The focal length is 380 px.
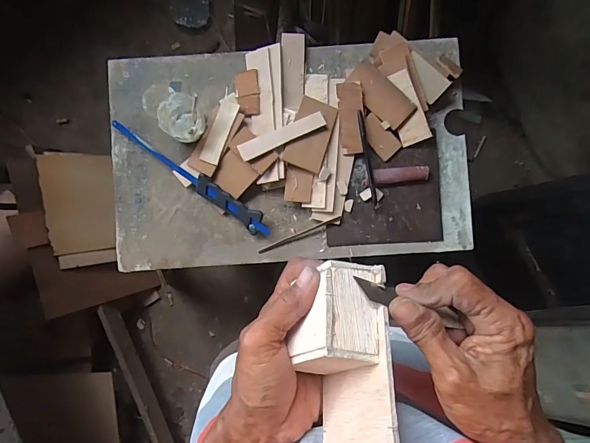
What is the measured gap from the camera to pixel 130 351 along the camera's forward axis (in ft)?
3.436

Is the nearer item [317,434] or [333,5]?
[317,434]

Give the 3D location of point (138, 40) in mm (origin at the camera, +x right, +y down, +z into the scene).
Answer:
(-473, -548, 1157)

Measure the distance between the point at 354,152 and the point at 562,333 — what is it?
1.871 feet

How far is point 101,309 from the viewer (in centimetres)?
102.0

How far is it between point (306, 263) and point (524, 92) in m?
1.044

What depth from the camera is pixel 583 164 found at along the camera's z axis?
100.0 centimetres

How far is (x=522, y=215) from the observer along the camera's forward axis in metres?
0.847

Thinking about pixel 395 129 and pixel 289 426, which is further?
pixel 395 129

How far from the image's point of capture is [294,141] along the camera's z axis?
589 mm

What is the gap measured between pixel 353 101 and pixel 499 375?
1.516 feet

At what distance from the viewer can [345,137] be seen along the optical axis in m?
0.600

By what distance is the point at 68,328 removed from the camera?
1.089 metres

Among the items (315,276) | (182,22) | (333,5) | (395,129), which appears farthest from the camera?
(182,22)

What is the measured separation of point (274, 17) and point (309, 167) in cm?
55.9

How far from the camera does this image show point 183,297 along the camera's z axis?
117.8 cm

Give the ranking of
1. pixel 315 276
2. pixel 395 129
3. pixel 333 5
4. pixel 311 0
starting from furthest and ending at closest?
pixel 311 0 > pixel 333 5 > pixel 395 129 > pixel 315 276

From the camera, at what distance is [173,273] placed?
3.752 ft

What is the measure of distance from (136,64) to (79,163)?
1.593 feet

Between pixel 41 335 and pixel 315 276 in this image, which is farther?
pixel 41 335

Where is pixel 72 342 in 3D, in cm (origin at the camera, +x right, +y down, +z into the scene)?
(-63.8, 34.7, 109.7)

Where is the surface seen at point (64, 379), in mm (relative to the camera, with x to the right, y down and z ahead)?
(-652, 447, 1082)

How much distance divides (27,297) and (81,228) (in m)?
0.261
